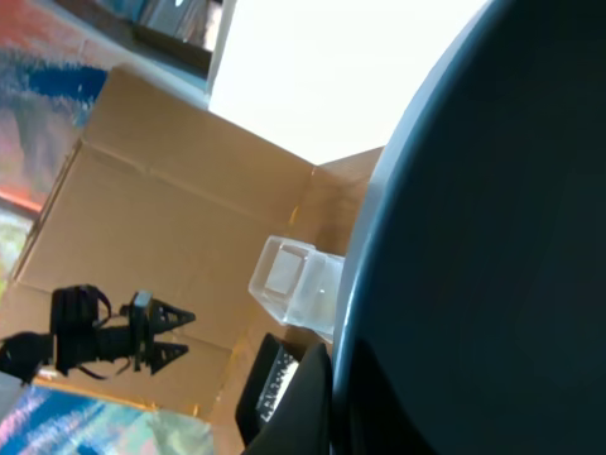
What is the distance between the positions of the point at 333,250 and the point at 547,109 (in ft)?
2.50

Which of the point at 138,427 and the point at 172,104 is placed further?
the point at 138,427

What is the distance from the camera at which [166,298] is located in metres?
1.17

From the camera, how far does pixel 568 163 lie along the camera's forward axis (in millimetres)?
99

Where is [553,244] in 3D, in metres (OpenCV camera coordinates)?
(0.069, 0.005, 0.107)

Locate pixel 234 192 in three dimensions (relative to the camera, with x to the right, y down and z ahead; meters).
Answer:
(-0.196, -0.100, 1.197)

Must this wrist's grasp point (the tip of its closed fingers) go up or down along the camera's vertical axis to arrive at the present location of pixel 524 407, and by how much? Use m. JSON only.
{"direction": "down", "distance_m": 0.019}

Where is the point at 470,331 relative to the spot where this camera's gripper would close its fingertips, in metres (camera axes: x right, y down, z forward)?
(0.039, -0.006, 0.012)

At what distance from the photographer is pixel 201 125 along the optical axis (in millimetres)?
1158

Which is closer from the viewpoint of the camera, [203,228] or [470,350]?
[470,350]

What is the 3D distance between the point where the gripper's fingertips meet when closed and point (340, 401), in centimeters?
2.4

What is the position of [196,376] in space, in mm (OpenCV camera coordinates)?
(-308, 432, 1215)

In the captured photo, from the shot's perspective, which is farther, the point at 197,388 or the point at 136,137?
the point at 197,388

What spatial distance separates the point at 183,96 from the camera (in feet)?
3.74

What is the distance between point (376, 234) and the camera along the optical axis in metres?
0.07

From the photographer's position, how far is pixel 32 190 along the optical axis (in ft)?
3.50

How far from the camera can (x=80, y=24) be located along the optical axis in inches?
41.89

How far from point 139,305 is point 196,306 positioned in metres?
0.46

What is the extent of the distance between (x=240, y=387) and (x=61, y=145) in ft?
2.51

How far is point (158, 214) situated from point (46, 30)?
0.52 meters

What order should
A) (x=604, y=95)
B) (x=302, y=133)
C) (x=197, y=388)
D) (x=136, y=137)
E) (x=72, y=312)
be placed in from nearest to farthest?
(x=604, y=95), (x=72, y=312), (x=302, y=133), (x=136, y=137), (x=197, y=388)

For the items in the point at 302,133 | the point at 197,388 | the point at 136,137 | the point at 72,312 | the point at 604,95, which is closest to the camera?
the point at 604,95

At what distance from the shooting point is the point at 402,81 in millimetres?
550

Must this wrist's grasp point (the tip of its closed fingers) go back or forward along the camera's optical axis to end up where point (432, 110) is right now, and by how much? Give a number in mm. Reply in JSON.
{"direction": "back", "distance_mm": 29}

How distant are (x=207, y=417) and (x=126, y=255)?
530 mm

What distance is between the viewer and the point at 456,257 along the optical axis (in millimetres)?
100

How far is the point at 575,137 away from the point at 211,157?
113.7 cm
